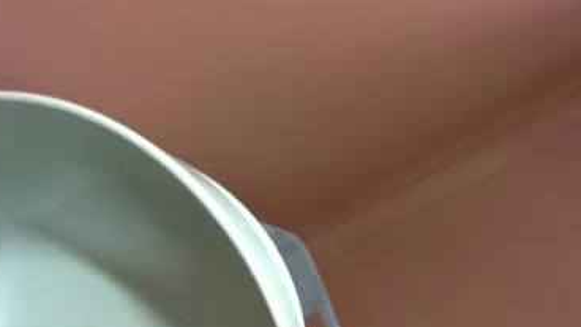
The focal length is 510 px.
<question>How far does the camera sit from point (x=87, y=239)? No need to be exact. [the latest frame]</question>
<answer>14 centimeters</answer>
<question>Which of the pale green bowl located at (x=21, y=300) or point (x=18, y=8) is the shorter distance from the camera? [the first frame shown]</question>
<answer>The pale green bowl located at (x=21, y=300)</answer>
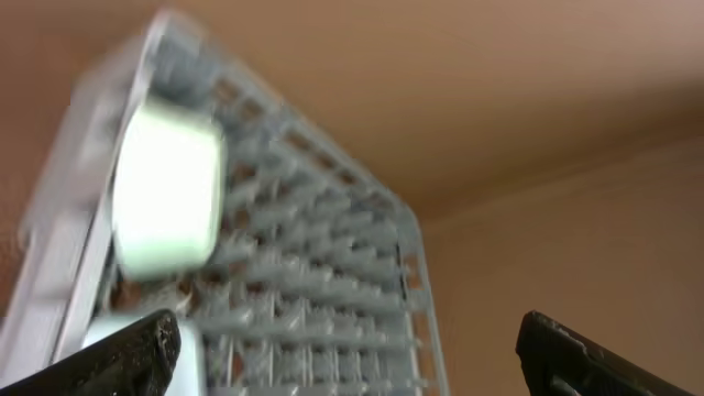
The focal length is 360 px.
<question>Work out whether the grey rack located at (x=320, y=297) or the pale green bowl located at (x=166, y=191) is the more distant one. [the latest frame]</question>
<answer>The grey rack</answer>
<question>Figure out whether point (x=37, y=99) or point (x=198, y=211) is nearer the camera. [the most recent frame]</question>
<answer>Point (x=198, y=211)</answer>
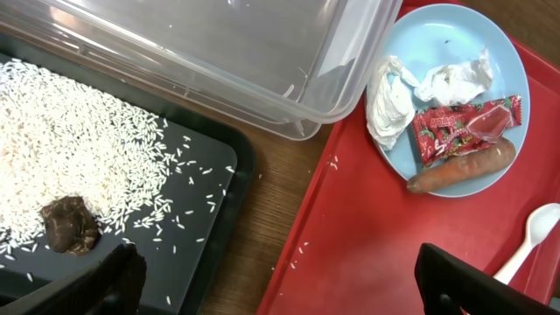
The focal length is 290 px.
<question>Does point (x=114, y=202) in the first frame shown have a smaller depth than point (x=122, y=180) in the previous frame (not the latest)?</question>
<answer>Yes</answer>
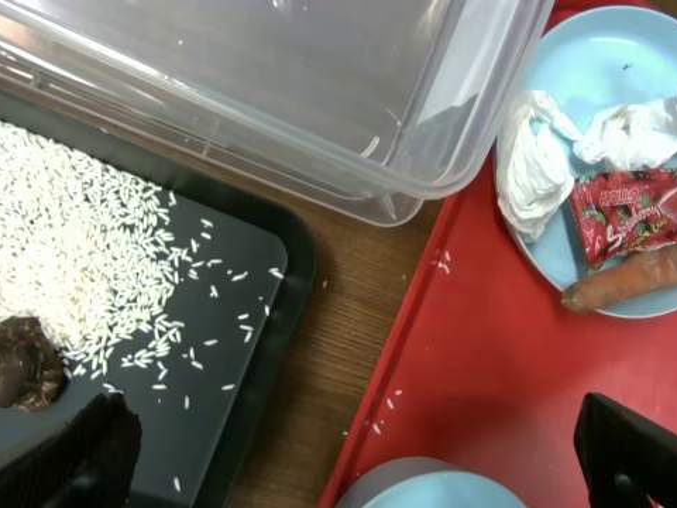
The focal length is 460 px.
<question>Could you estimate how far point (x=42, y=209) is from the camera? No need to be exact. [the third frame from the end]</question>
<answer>24 centimeters</answer>
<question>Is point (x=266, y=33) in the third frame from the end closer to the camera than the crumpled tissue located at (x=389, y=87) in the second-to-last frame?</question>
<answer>No</answer>
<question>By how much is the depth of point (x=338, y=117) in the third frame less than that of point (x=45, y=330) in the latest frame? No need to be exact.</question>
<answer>7 centimeters</answer>
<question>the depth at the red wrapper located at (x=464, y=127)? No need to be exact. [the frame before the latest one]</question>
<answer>26 centimeters</answer>
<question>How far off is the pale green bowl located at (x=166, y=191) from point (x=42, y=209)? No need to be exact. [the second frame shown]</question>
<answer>10 centimeters</answer>
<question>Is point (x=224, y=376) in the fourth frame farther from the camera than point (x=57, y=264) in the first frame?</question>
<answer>Yes</answer>
